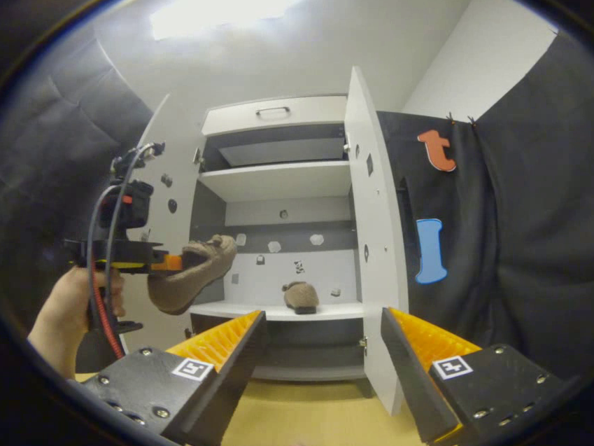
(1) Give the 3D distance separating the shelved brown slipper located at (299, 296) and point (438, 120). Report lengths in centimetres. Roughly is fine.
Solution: 125 centimeters
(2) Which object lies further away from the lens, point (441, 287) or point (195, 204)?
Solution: point (441, 287)
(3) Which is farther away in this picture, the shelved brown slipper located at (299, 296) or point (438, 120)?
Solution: point (438, 120)
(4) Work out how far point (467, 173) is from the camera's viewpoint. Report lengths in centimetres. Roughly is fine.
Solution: 85 centimeters
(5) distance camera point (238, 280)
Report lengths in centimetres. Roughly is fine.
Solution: 81 centimeters
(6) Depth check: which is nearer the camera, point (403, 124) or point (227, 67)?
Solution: point (403, 124)
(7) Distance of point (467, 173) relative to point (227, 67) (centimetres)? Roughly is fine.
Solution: 205 centimeters
